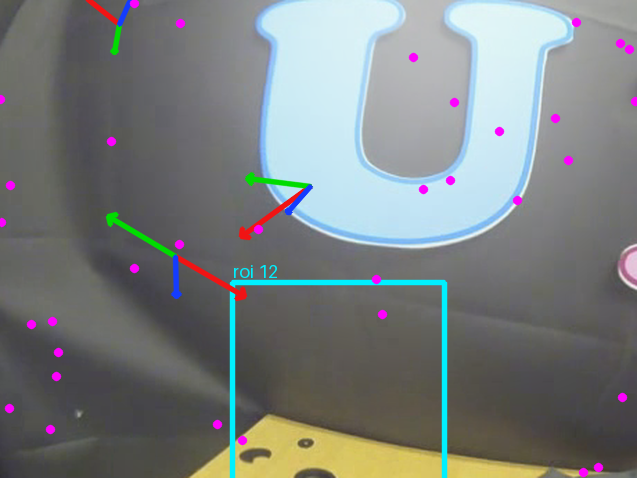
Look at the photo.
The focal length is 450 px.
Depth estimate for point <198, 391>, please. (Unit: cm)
63.7 cm
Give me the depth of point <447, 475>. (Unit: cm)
49.0 cm
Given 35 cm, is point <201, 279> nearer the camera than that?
No
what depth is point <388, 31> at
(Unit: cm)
42.8 cm
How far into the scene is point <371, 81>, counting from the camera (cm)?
44.4 cm
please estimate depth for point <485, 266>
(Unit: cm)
43.1 cm
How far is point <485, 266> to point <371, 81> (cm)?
25.4 cm
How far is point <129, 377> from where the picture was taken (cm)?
61.5 cm
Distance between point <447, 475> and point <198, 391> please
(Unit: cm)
39.8 cm
